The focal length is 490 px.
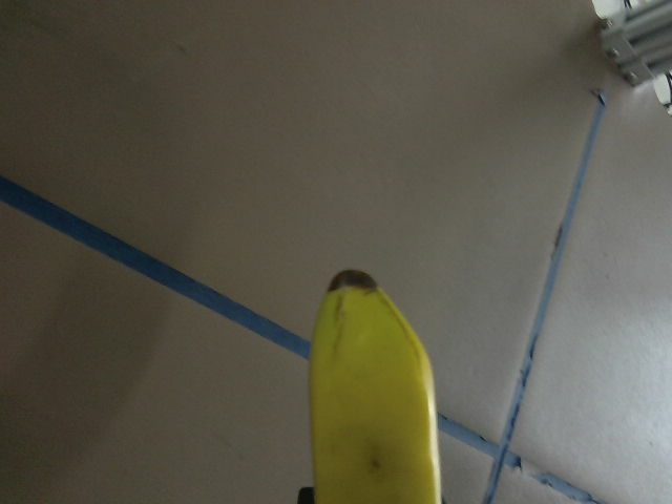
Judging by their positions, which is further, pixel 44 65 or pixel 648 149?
pixel 648 149

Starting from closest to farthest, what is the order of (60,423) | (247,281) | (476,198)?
(60,423) < (247,281) < (476,198)

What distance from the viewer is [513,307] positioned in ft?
1.227

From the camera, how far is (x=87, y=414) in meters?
0.231

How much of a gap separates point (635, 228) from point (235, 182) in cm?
38.6

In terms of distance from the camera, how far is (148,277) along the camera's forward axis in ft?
0.816

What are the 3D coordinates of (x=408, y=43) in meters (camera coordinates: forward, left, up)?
(0.340, -0.050, 0.147)

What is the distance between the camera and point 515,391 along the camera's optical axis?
0.369 metres

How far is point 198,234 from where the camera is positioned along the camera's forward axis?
0.860ft

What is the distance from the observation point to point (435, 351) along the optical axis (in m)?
0.334

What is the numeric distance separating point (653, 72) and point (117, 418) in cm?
52.6

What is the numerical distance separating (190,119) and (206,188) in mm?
38

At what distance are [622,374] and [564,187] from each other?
177 mm

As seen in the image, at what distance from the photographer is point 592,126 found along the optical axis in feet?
1.434

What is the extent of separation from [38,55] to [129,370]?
157 mm

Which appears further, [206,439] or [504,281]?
[504,281]

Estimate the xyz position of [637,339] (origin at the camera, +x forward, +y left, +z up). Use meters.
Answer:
(0.450, -0.278, -0.078)

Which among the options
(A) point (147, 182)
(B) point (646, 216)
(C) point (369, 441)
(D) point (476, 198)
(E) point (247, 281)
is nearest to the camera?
(C) point (369, 441)

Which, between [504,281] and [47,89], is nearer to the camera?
[47,89]

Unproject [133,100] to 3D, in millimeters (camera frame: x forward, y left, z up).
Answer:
(250, 104, 79)

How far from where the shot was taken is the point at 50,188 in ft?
0.755

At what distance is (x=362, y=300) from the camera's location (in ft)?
0.453

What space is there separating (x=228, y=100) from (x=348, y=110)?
0.078 metres
